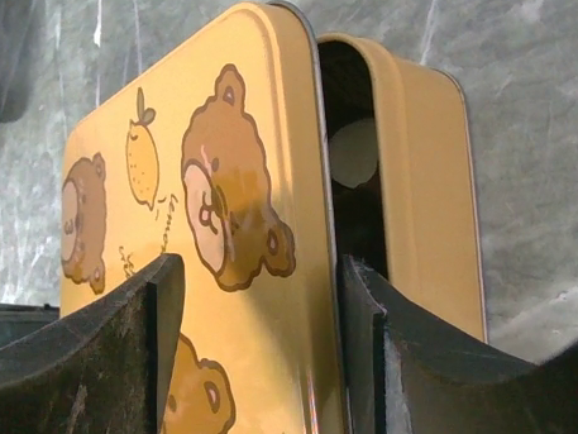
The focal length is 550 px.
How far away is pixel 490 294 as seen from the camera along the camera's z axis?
0.189 metres

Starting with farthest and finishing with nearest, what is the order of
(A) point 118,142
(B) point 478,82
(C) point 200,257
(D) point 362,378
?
(A) point 118,142, (B) point 478,82, (C) point 200,257, (D) point 362,378

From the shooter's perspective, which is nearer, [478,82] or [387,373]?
[387,373]

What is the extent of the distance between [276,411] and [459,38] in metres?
0.141

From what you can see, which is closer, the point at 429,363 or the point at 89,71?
the point at 429,363

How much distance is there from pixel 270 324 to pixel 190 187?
5.5 cm

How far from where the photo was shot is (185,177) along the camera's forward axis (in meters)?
0.175

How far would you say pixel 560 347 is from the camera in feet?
0.574

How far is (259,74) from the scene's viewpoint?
0.141 m

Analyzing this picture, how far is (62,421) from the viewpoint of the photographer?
2.61 inches

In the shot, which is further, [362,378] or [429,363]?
[362,378]

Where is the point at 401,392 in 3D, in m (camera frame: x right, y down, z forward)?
(0.015, 0.024, 0.076)

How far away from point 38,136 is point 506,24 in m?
0.354

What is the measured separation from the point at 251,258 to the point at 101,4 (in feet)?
0.923

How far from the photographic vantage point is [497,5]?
0.186 m

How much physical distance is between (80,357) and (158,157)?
0.388 feet

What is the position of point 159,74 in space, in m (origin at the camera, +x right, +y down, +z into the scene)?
(-0.045, -0.049, 0.187)

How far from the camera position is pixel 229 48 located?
15.1 centimetres

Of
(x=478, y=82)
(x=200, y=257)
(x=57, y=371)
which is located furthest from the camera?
(x=478, y=82)

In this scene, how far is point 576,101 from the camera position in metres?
0.170

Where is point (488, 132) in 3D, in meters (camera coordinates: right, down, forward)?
(0.069, -0.029, 0.189)

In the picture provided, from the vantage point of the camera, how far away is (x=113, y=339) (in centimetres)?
9.2
